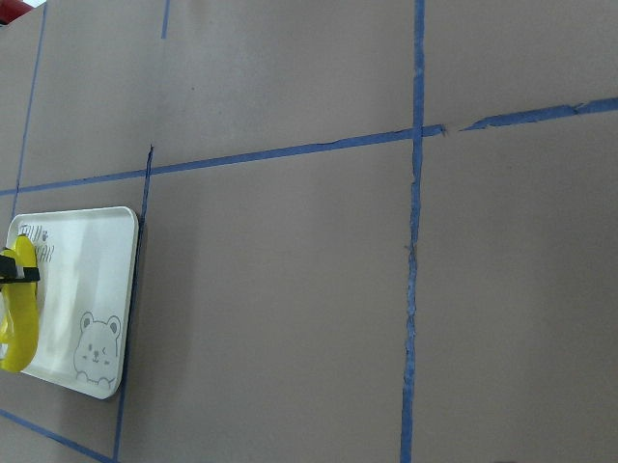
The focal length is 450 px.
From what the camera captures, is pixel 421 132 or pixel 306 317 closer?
pixel 421 132

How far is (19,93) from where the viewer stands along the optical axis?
923 mm

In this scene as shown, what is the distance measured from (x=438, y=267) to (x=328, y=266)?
4.43 inches

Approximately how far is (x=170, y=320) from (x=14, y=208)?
19.98 inches

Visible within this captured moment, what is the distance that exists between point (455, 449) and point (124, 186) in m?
0.558

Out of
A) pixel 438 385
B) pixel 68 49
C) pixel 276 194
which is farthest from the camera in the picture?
pixel 68 49

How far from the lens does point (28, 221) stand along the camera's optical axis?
2.670 feet

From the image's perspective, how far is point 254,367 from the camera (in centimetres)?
48.7

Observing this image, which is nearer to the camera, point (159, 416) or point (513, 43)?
point (513, 43)

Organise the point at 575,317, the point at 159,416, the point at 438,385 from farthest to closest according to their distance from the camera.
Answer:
the point at 159,416 > the point at 438,385 > the point at 575,317

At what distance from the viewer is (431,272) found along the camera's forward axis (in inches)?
15.56

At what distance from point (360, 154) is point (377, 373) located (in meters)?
0.213

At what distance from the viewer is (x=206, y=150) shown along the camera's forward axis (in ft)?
1.907

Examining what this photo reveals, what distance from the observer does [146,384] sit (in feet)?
1.896

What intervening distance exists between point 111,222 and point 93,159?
5.21 inches

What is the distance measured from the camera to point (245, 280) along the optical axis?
51.2 cm

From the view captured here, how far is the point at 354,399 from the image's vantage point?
16.40 inches

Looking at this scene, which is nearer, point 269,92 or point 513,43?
point 513,43

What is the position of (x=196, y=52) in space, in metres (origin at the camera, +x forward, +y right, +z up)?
(0.623, -0.159, 0.248)

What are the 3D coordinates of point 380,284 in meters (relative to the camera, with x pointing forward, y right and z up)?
(0.420, 0.066, -0.051)

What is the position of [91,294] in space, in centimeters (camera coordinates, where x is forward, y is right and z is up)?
(67.3, -33.0, -9.8)

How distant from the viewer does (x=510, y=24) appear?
38.9 centimetres

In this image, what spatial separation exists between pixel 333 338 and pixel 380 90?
25.3cm
